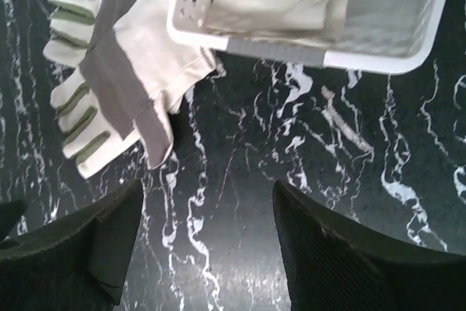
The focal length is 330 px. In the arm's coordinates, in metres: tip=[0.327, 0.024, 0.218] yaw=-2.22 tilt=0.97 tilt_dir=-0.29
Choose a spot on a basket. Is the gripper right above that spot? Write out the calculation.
Basket: pixel (397, 2)
Going straight down, the gripper lands at: (302, 165)
Offset right in the image ≈ 0.086 m
Offset up in the image ≈ 0.146 m
Image right, in the arm's axes = (cos(yaw), sin(yaw)) = (cos(-2.22), sin(-2.22)) = (-0.605, -0.797)
Image up, in the arm's axes = (-sin(yaw), cos(yaw)) = (0.797, -0.605)
Move = offset right * image right + offset up * image up = 0.086 * (-0.605, -0.797) + 0.146 * (0.797, -0.605) = (0.064, -0.157) m
Target = tip + move = (0.327, 0.024) + (0.064, -0.157) = (0.391, -0.133) m
Distance to move = sqrt(0.064^2 + (-0.157)^2) = 0.170 m
Lined up (within 0.02 m)? 0.170 >= 0.02, so no
